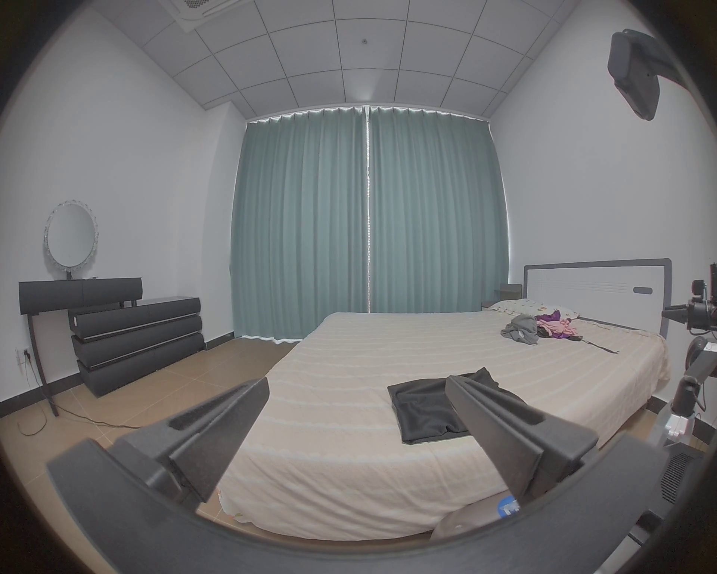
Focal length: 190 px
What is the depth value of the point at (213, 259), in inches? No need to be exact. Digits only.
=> 70
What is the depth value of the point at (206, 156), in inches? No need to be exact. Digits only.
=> 59
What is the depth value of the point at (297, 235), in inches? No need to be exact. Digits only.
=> 80
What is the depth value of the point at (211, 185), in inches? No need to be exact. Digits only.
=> 63
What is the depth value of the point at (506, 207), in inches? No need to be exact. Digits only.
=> 75
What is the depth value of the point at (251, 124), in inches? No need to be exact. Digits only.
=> 77
